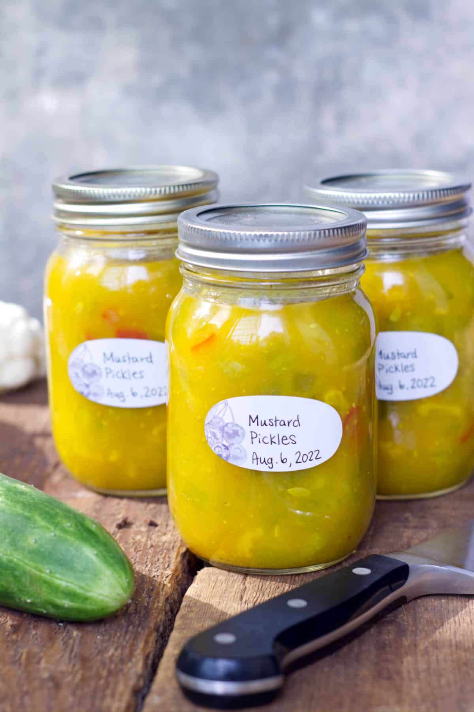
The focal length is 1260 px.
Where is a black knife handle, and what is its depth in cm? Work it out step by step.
Location: (283, 633)
Endpoints: (183, 688), (407, 564)
Size in pixels = √((407 - 183)² + (688 - 564)²) = 256 px
Actual size ≈ 8.6 cm
Distance from the camera = focal length · actual size / size in pixels = 1260 · 8.6 / 256 = 42.3 cm
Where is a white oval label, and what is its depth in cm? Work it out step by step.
Location: (272, 431)
Endpoints: (204, 430), (341, 434)
Size in pixels = √((341 - 204)² + (434 - 430)²) = 137 px
Actual size ≈ 5.2 cm
Distance from the camera = focal length · actual size / size in pixels = 1260 · 5.2 / 137 = 47.8 cm
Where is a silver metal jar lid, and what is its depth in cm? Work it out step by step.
Location: (272, 237)
Endpoints: (179, 237), (364, 237)
Size in pixels = 364 - 179 = 185 px
Actual size ≈ 6.8 cm
Distance from the camera = focal length · actual size / size in pixels = 1260 · 6.8 / 185 = 46.3 cm
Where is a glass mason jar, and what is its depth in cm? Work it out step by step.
Location: (272, 387)
Endpoints: (272, 205), (272, 572)
Size in pixels = 572 - 205 = 367 px
Actual size ≈ 14.0 cm
Distance from the camera = focal length · actual size / size in pixels = 1260 · 14.0 / 367 = 48.1 cm
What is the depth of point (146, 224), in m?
0.537
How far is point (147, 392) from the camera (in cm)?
54.9
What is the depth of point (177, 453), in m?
0.500
